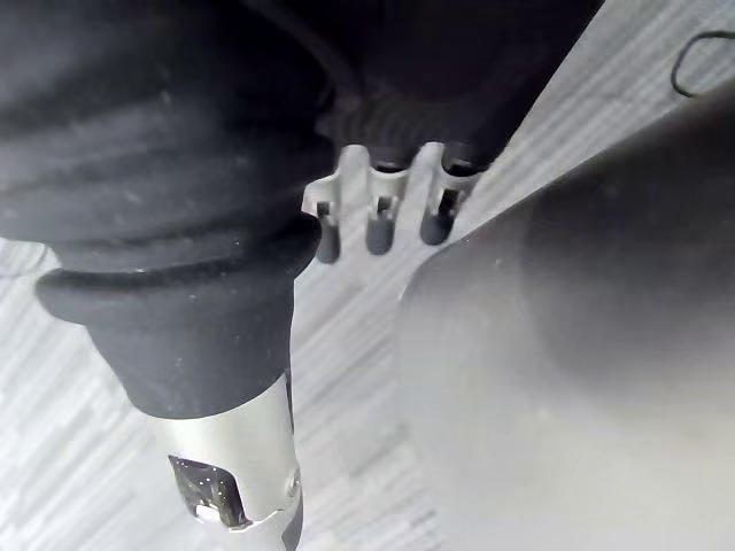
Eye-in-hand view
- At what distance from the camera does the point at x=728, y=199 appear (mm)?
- 83 millimetres.
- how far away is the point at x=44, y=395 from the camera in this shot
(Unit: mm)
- 1011 millimetres, roughly.
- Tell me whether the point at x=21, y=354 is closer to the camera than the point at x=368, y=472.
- no
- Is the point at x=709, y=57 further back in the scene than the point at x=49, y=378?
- no
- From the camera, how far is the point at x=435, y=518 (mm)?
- Roughly 569 millimetres.
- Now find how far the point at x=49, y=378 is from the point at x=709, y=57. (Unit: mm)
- About 1586 millimetres.
